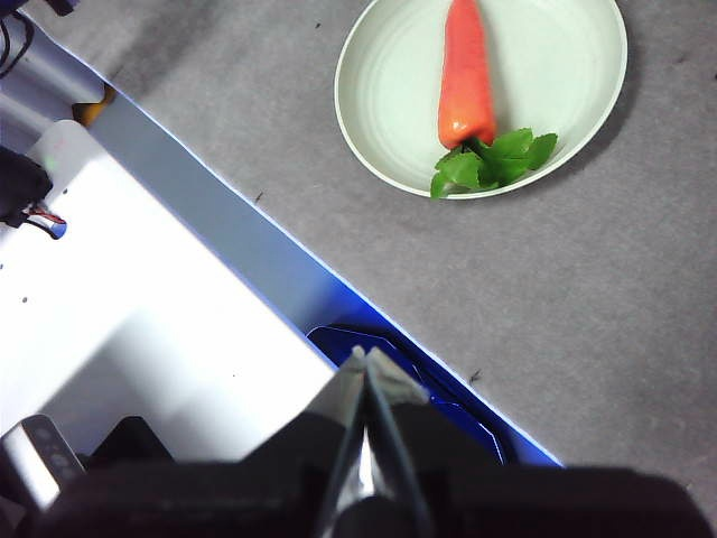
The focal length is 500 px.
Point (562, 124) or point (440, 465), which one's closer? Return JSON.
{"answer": "point (440, 465)"}
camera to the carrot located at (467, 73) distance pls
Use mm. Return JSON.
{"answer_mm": 339}
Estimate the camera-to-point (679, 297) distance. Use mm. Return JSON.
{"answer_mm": 301}
